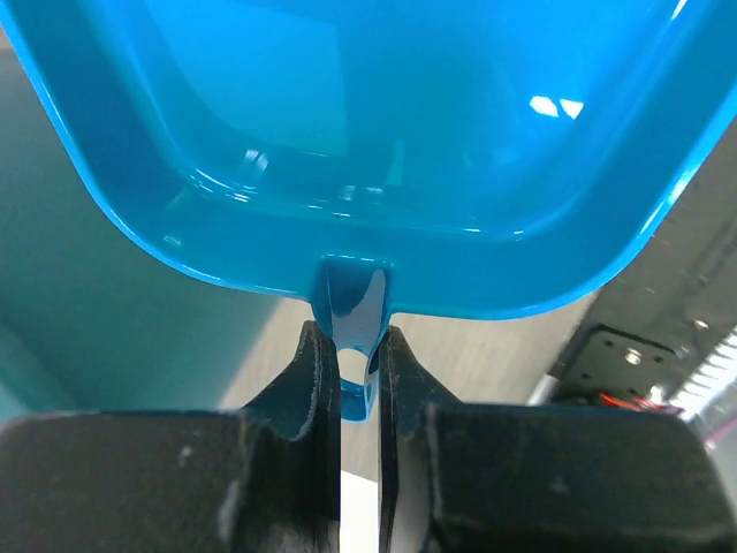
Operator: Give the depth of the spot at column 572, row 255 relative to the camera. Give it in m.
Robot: 0.096 m
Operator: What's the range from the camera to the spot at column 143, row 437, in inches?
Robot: 1.3 in
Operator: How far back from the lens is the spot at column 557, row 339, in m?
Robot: 0.385 m
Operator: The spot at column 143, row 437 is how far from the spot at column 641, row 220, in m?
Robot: 0.084 m
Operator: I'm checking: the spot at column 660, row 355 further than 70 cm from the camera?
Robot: no
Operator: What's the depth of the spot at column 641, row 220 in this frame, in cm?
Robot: 8.1 cm
